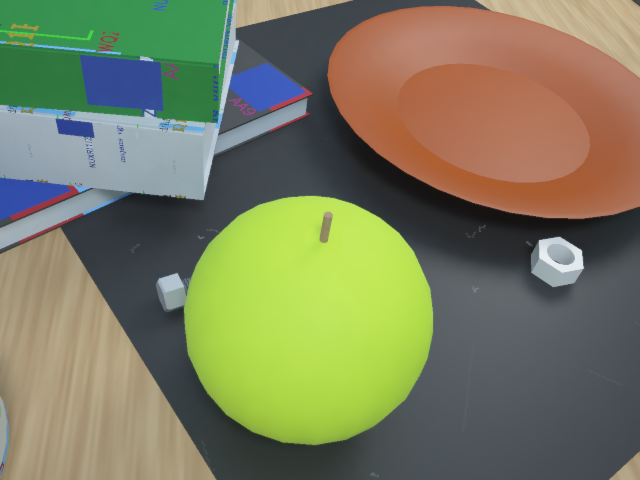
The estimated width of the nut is 2 cm.
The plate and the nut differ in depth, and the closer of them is the nut.
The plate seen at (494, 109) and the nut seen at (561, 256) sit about 11 cm from each other.
